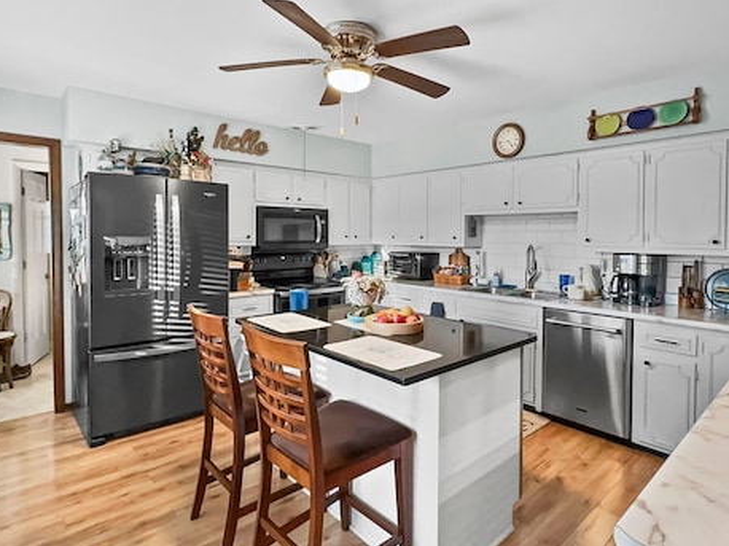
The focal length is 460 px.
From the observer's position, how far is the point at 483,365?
1.97 m

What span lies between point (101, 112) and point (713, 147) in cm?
441

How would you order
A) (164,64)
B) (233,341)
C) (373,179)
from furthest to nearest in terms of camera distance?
1. (373,179)
2. (233,341)
3. (164,64)

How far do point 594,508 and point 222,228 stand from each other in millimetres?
3136

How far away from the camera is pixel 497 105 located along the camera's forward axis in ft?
12.5

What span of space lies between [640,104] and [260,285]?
3617mm

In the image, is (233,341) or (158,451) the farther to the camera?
(233,341)

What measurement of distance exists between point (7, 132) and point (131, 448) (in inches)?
100

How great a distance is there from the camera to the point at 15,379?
4.81 meters

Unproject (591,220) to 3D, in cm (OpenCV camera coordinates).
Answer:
(179, -41, 351)

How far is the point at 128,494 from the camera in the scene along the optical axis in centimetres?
263

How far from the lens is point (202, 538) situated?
87.6 inches

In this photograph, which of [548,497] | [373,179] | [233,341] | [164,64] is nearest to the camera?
[548,497]

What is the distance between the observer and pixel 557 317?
3357mm

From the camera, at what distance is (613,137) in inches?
133

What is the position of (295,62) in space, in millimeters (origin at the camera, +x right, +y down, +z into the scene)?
(-325, -1013, 2278)

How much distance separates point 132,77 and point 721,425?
12.5 feet

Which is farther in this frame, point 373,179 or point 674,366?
point 373,179

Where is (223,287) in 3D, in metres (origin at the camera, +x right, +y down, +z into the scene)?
(-1.11, 0.12, 3.78)

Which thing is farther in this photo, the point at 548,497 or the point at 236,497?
the point at 548,497

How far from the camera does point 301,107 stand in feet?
13.2

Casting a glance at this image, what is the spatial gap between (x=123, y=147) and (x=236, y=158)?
95 cm

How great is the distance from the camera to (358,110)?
4.06m
